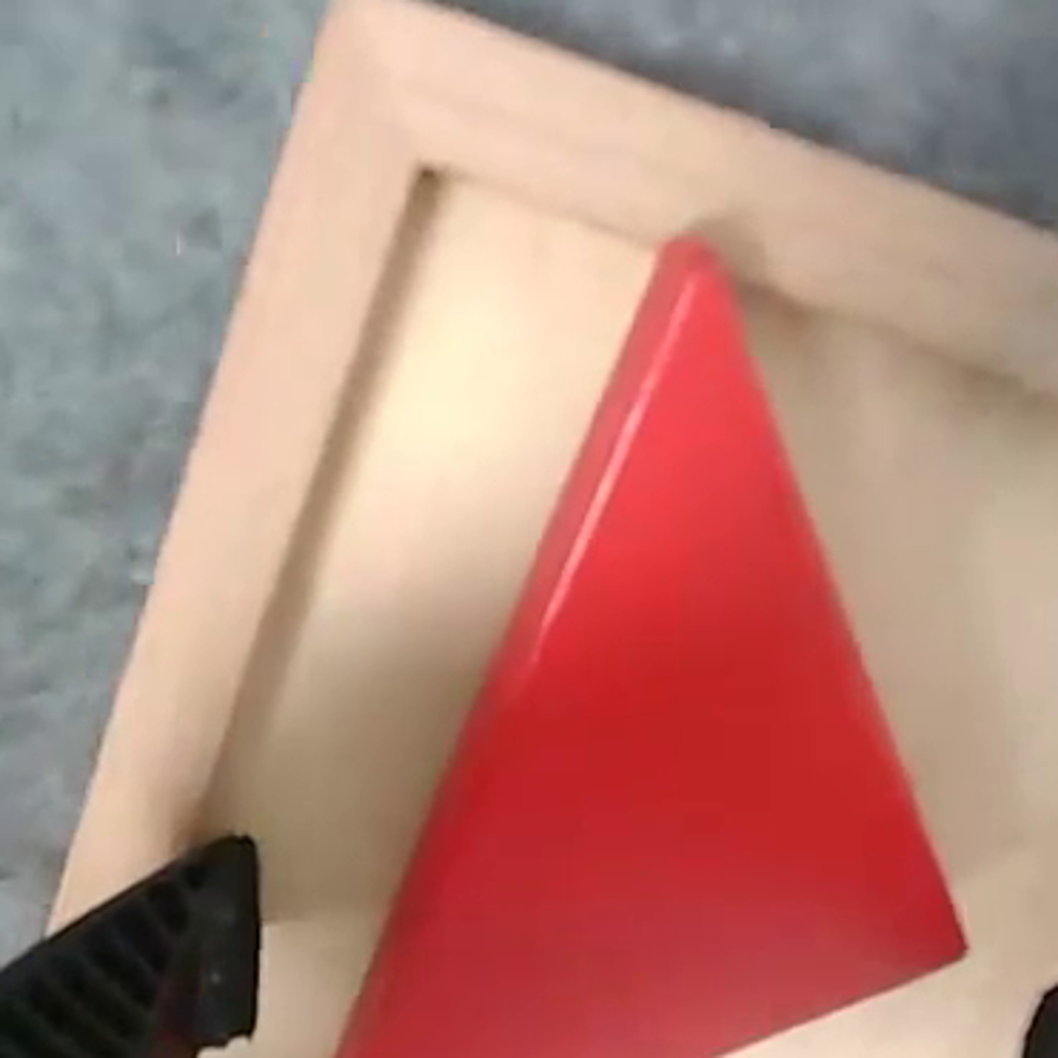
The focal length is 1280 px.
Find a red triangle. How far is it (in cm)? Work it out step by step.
Position in the image: (685, 819)
Edge pixels: (468, 716), (960, 921)
Apparent size = sqrt((960 - 468)^2 + (921 - 716)^2) = 533 px
Physical size: about 5.0 cm
Distance from the camera = focal length * physical size / apparent size = 1280 * 5.0 / 533 = 12.0 cm
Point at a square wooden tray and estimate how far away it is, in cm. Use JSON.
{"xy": [260, 563], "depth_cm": 11.3}
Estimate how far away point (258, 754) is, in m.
0.123
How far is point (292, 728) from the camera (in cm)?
12.2
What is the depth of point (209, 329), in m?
0.108
